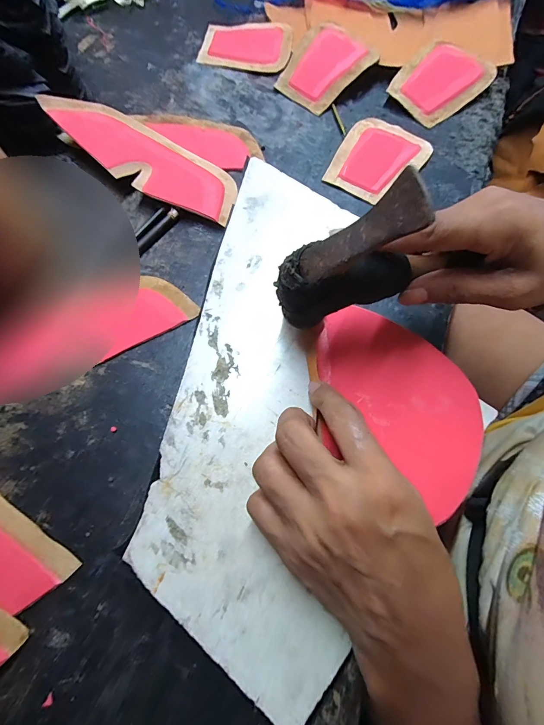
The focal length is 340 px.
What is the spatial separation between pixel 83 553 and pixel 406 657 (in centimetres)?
19.7

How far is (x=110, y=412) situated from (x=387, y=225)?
224 millimetres

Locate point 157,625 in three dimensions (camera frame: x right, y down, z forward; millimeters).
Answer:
(-70, 161, 207)

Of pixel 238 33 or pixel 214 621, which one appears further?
pixel 238 33

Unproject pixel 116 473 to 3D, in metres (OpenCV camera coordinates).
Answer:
(-0.110, 0.079, 0.238)

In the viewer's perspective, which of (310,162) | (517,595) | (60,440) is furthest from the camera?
(310,162)

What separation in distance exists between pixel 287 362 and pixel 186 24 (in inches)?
17.92

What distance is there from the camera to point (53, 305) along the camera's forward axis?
0.270 m

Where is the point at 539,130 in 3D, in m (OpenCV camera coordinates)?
(0.565, -0.492, 0.712)

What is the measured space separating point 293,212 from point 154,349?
16.2cm

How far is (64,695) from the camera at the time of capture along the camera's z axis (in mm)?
195

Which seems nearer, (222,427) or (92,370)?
(222,427)

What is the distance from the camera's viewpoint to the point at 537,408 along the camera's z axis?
0.324 meters

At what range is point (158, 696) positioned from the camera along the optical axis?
0.196 metres

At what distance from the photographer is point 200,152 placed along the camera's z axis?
33.4 cm

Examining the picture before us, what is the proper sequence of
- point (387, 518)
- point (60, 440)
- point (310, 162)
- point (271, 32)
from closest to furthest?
point (387, 518)
point (60, 440)
point (310, 162)
point (271, 32)

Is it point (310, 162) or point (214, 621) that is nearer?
point (214, 621)

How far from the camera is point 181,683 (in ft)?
0.645

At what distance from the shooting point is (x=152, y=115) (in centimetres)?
35.4

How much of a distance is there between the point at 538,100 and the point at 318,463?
91.4cm

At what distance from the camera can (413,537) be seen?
152 mm

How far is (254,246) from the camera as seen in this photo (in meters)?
0.273

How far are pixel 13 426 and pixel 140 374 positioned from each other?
0.098 m
